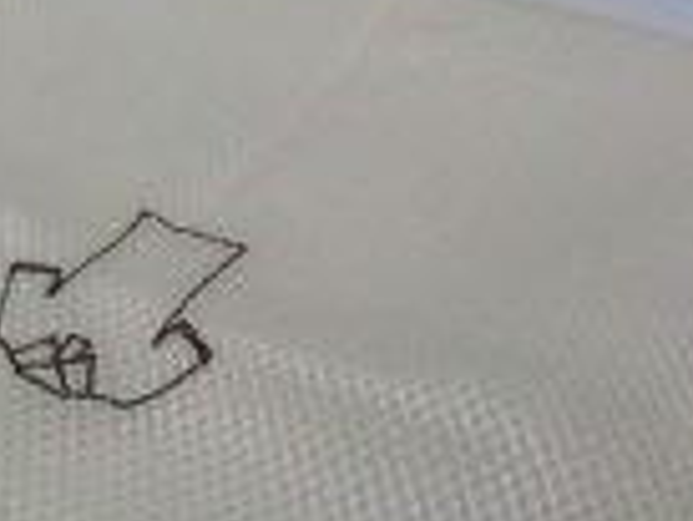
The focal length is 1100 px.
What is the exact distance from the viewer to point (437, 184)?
30.5cm

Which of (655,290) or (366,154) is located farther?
(366,154)

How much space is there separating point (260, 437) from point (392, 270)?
0.060 meters

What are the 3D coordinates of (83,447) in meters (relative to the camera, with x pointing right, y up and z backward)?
(-0.057, -0.041, -0.239)

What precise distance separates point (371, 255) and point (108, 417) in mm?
79

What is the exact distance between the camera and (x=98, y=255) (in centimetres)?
28.2

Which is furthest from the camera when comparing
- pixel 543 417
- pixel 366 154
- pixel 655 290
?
pixel 366 154

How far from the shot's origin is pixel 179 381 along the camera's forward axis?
0.252 meters

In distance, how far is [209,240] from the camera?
287 mm

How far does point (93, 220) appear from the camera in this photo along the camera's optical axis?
0.963ft

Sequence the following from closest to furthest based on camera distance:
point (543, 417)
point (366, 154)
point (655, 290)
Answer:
point (543, 417), point (655, 290), point (366, 154)

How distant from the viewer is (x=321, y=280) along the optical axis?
277 mm

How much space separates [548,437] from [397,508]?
0.124ft

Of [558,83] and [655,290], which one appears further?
[558,83]

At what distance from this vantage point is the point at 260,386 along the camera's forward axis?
251 millimetres

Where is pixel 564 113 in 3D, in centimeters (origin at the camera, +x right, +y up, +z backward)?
(6.4, 4.4, -32.8)

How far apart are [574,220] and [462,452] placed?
8.4 centimetres

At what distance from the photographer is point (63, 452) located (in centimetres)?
23.8

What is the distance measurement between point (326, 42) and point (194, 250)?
0.104 m

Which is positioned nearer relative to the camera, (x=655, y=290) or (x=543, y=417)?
(x=543, y=417)

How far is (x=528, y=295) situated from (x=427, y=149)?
0.208ft

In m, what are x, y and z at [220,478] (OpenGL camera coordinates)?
(-0.027, -0.046, -0.234)

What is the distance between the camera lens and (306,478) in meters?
0.234
